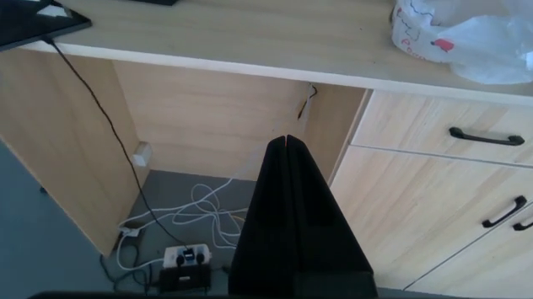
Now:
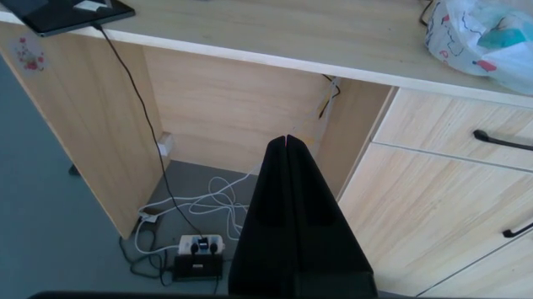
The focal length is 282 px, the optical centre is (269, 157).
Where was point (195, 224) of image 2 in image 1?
[177, 235]
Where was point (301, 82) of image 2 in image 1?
[277, 84]
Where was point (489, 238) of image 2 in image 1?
[470, 229]
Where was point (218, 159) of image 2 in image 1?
[199, 166]
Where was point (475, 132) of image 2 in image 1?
[450, 130]
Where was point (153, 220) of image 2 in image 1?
[135, 234]
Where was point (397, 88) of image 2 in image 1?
[371, 90]
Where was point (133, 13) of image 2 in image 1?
[89, 24]
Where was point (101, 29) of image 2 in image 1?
[53, 43]
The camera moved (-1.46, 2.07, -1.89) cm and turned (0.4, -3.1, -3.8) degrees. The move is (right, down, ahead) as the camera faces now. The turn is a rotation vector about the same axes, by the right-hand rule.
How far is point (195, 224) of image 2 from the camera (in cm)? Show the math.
Same point in image 1: (177, 235)
Lens distortion: small
Corrected for the turn = (177, 235) rotated by (-0.4, 3.1, 3.8) degrees = (189, 230)
Parallax in x = 189 − 195 = -6 px, too small to triangulate
Estimated depth ≈ 123.9 cm
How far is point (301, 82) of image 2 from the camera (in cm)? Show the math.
Same point in image 1: (277, 84)
Lens distortion: small
Corrected for the turn = (277, 84) rotated by (-0.4, 3.1, 3.8) degrees = (297, 87)
Parallax in y = 87 − 82 = 5 px, too small to triangulate
Estimated depth ≈ 99.8 cm
